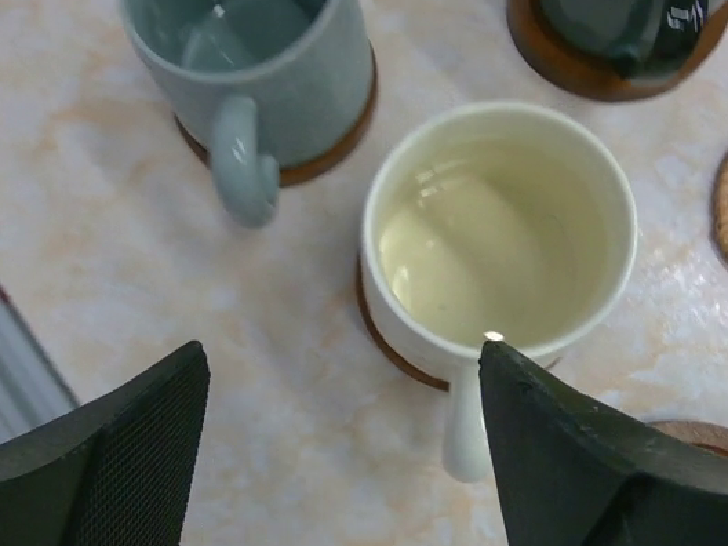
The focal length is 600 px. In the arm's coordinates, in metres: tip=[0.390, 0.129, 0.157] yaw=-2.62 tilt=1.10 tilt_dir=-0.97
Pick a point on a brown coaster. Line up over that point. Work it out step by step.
Brown coaster: at (579, 72)
Going straight down, the gripper lands at: (386, 387)
Gap right in the image ≈ 0.099 m
Gap up in the image ≈ 0.153 m
Image right, in the arm's axes = (cos(yaw), sin(yaw)) = (cos(-2.62), sin(-2.62)) = (-0.867, -0.498)
Image up, in the arm's axes = (-sin(yaw), cos(yaw)) = (0.498, -0.867)
Move = gap right × image right + gap up × image up = 0.099 × (-0.867, -0.498) + 0.153 × (0.498, -0.867) = (-0.010, -0.182) m
Goal = tip + move = (0.390, 0.129) + (-0.010, -0.182) = (0.380, -0.053) m
Length of the move = √((-0.010)² + (-0.182)²) = 0.182 m
Lined up already (within 0.02 m)? 0.182 ≥ 0.02, so no
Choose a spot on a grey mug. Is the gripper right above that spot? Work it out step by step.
Grey mug: at (241, 17)
Going straight down, the gripper lands at: (386, 387)
Gap right in the image ≈ -0.070 m
Gap up in the image ≈ 0.187 m
Image right, in the arm's axes = (cos(yaw), sin(yaw)) = (cos(-2.62), sin(-2.62)) = (-0.867, -0.498)
Image up, in the arm's axes = (-sin(yaw), cos(yaw)) = (0.498, -0.867)
Move = gap right × image right + gap up × image up = -0.070 × (-0.867, -0.498) + 0.187 × (0.498, -0.867) = (0.154, -0.127) m
Goal = tip + move = (0.390, 0.129) + (0.154, -0.127) = (0.544, 0.002) m
Length of the move = √(0.154² + (-0.127)²) = 0.200 m
Lined up (within 0.02 m)? 0.200 ≥ 0.02, so no
